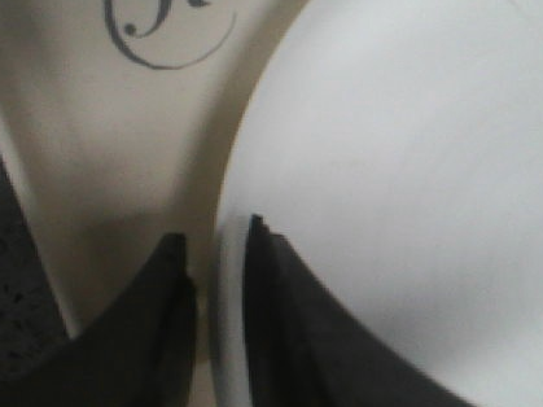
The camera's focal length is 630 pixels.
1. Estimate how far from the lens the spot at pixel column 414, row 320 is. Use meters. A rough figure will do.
Around 0.16 m.
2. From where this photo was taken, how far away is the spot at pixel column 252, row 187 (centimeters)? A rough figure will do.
Around 14 cm.
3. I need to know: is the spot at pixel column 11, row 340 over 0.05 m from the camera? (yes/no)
Yes.
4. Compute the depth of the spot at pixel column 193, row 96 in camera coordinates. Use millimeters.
Around 137 mm.
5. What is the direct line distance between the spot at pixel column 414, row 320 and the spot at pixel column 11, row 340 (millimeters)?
Around 90 mm.
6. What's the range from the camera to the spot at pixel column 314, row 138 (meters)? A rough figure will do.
Around 0.15 m.
